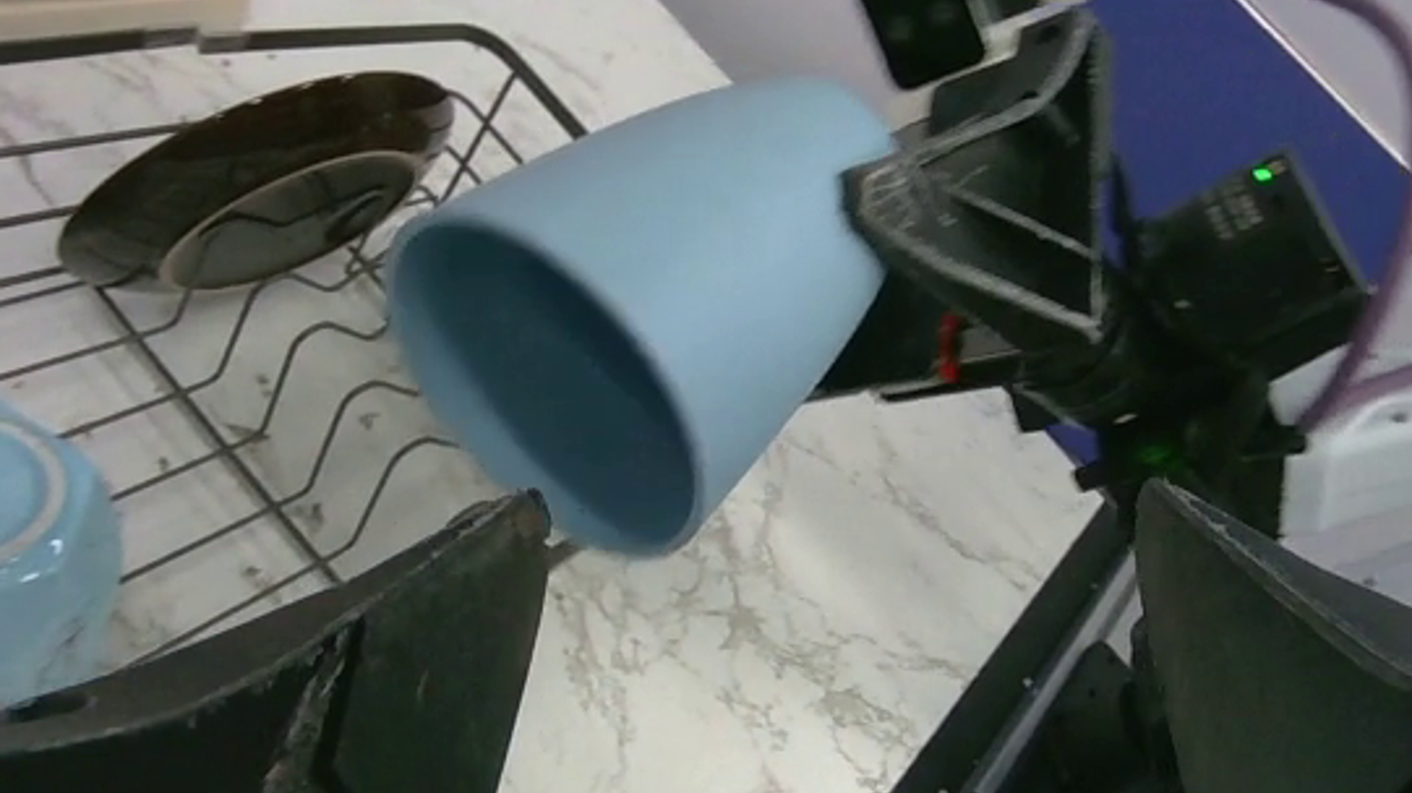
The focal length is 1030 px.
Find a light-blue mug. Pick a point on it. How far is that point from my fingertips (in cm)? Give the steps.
Where the fingertips would meet: at (838, 515), depth ~ 14.9 cm
Light-blue mug: at (617, 316), depth ~ 16.7 cm
Ahead = object depth - fingertip depth = 16.7 - 14.9 = 1.8 cm
Right of the fingertips ~ -3.6 cm
Down from the fingertips ~ -3.0 cm
Total distance = sqrt(ahead**2 + right**2 + down**2) = sqrt(1.8**2 + (-3.6)**2 + (-3.0)**2) = 5.0 cm
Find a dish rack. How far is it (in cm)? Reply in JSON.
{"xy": [264, 442], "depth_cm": 43.8}
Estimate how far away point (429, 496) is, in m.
0.470
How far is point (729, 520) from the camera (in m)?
0.568
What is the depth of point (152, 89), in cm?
51.4
